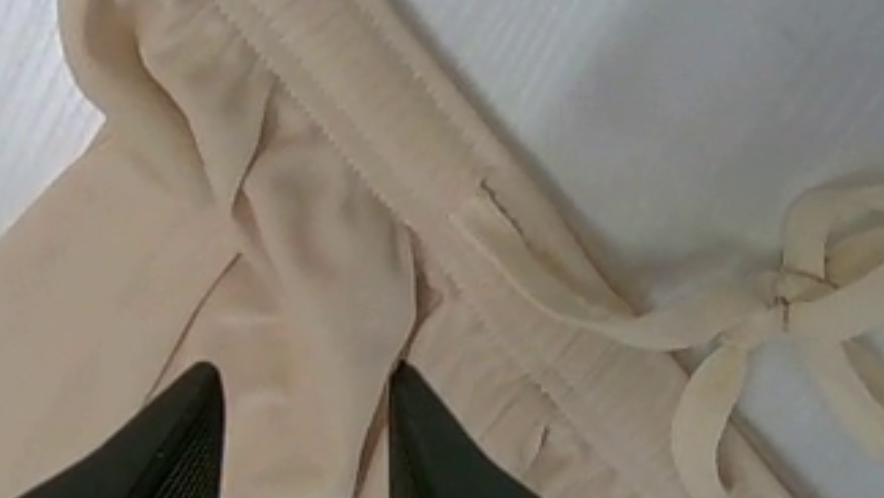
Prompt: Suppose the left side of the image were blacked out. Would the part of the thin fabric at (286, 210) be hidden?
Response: yes

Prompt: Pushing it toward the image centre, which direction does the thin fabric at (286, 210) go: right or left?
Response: right

